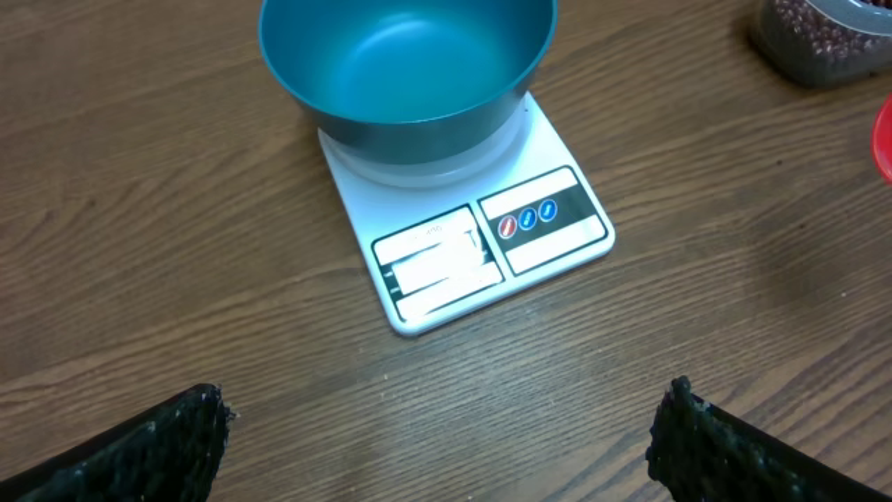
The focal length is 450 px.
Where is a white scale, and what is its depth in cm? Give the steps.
Pixel: (478, 222)
Edge pixels: (357, 239), (566, 149)
Span in the image = sqrt((566 - 357)^2 + (239 - 149)^2) = 228 px
Real span: about 15.1 cm
Distance = focal length * real span / span in the image = 450 * 15.1 / 228 = 29.8 cm
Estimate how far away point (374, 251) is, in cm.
28.2
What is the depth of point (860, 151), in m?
0.32
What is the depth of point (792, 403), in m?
0.26
